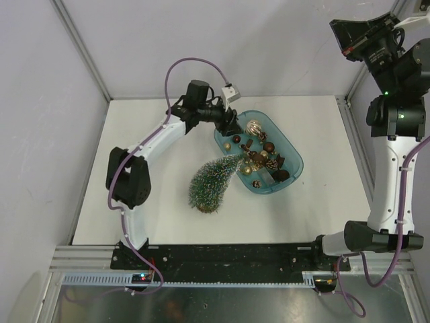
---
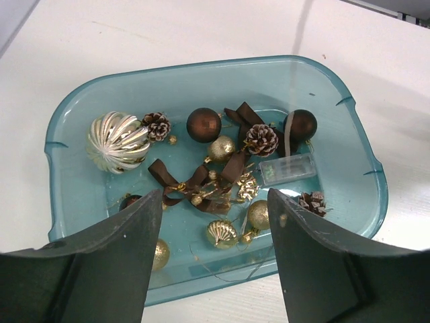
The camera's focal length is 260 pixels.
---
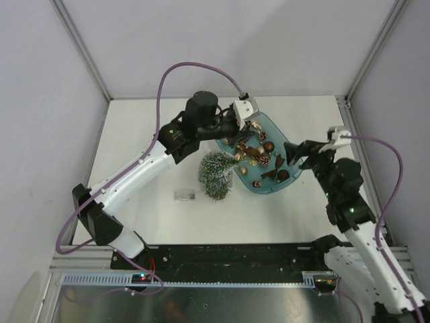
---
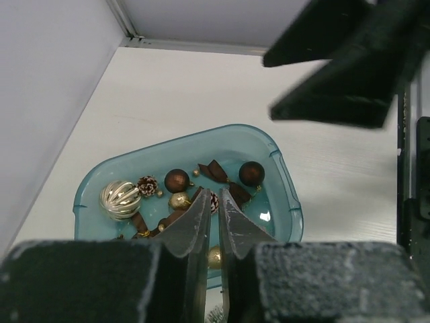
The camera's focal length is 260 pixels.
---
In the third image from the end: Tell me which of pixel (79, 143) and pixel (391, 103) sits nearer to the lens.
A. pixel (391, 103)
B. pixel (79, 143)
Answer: B. pixel (79, 143)
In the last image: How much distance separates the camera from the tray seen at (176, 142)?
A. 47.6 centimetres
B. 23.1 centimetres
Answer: A. 47.6 centimetres
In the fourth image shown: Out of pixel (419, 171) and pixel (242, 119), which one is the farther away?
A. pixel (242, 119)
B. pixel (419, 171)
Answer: A. pixel (242, 119)
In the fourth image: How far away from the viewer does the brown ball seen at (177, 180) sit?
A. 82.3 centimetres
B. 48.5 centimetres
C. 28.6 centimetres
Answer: B. 48.5 centimetres
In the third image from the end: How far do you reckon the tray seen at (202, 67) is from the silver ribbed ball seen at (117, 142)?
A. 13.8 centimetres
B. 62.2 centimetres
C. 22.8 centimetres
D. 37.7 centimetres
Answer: A. 13.8 centimetres
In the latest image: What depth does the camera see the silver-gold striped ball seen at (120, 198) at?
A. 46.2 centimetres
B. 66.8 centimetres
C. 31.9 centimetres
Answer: A. 46.2 centimetres
